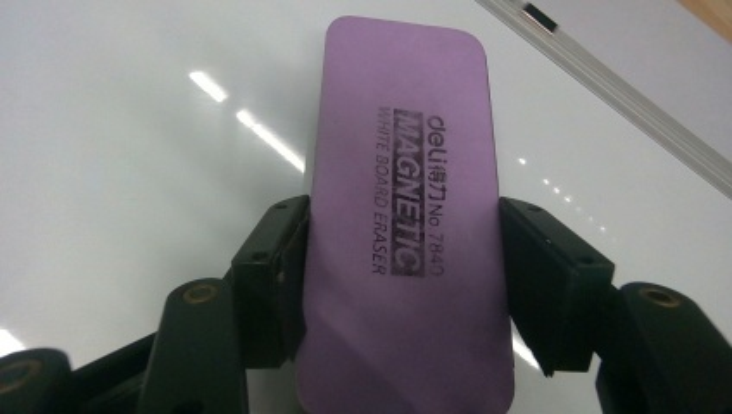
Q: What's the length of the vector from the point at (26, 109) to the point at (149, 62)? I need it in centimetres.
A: roughly 3.7 centimetres
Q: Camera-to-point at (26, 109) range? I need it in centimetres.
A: Roughly 11.0 centimetres from the viewpoint.
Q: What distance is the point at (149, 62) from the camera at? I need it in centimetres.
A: Looks like 12.3 centimetres.
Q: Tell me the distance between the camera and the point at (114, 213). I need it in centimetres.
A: Its depth is about 10.6 centimetres.
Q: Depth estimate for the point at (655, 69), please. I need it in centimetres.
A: Depth: 19.8 centimetres.
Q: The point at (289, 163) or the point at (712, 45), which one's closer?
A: The point at (289, 163) is nearer the lens.
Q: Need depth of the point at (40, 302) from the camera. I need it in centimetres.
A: Estimated at 9.6 centimetres.
